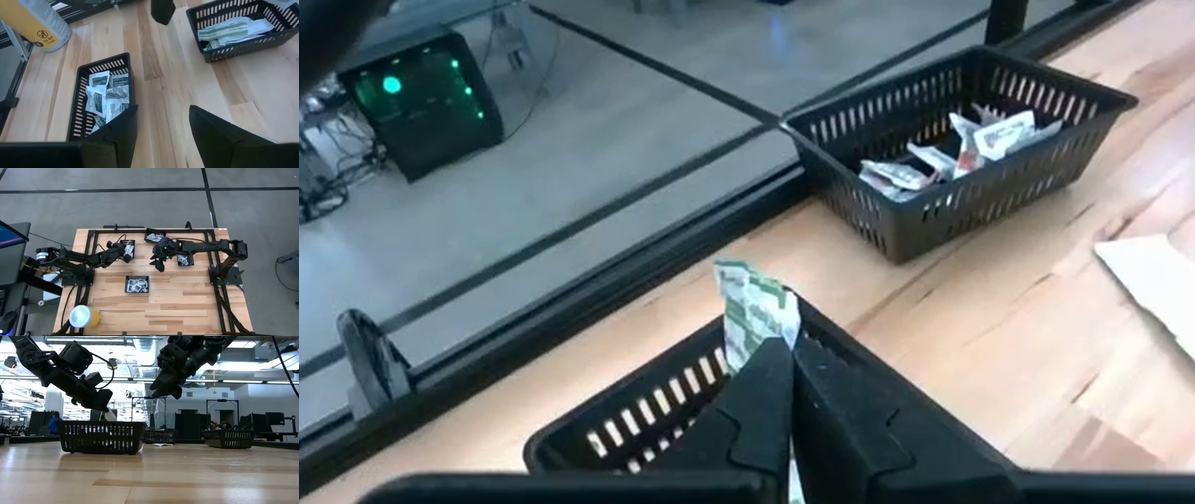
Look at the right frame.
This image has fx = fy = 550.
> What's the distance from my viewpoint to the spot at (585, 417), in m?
The distance between the lens and the spot at (585, 417) is 0.19 m.
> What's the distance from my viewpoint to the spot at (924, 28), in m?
The distance between the lens and the spot at (924, 28) is 2.73 m.
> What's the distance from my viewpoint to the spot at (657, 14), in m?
The distance between the lens and the spot at (657, 14) is 3.58 m.
